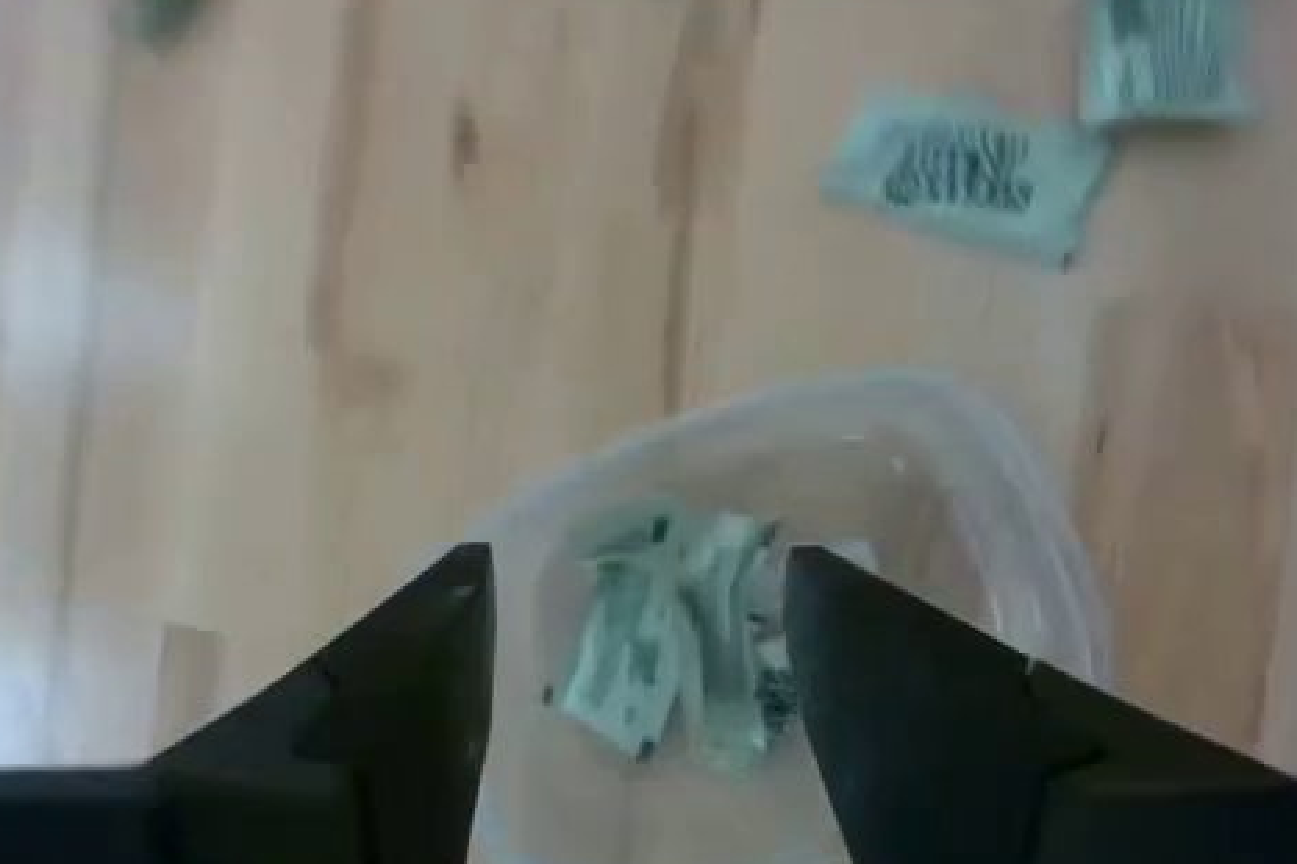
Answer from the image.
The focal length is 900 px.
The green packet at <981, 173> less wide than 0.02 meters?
No

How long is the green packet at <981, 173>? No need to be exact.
Approximately 0.06 meters

